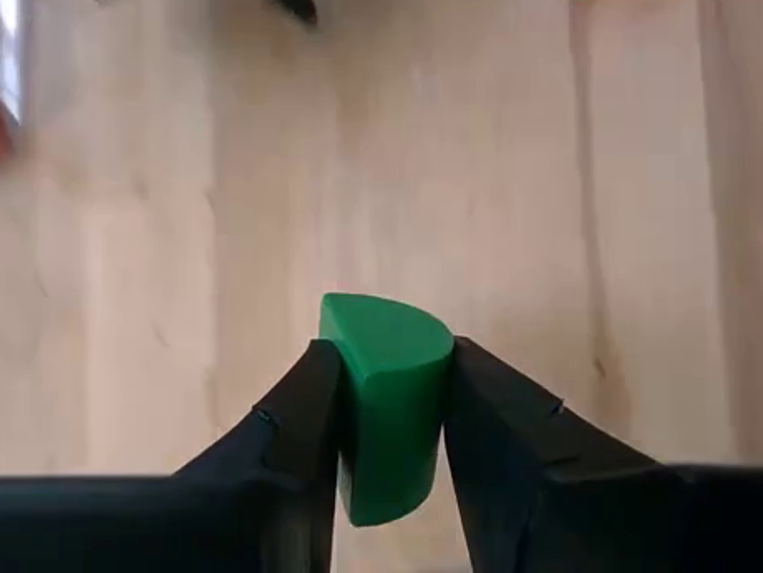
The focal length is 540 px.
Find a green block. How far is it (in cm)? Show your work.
Pixel: (392, 339)
Edge pixels: (386, 301), (386, 522)
Span in pixels = 522 - 301 = 221 px
Actual span: about 4.1 cm
Depth = focal length * actual span / span in pixels = 540 * 4.1 / 221 = 10.0 cm
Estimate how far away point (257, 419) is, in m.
0.071
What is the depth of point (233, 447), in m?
0.063
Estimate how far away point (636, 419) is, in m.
0.217
